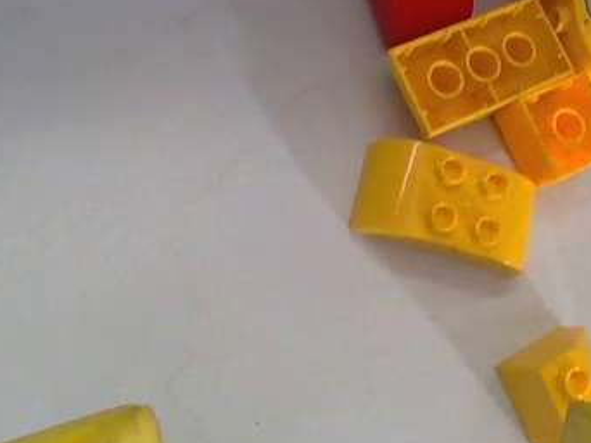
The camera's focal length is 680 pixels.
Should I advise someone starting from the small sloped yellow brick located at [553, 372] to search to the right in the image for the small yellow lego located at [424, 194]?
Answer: no
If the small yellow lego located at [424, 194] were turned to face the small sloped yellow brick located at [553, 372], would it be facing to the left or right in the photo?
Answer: right
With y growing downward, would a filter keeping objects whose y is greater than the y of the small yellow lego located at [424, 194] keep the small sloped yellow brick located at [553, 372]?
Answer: yes
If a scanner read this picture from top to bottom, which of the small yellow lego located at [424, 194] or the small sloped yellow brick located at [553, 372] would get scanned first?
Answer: the small yellow lego
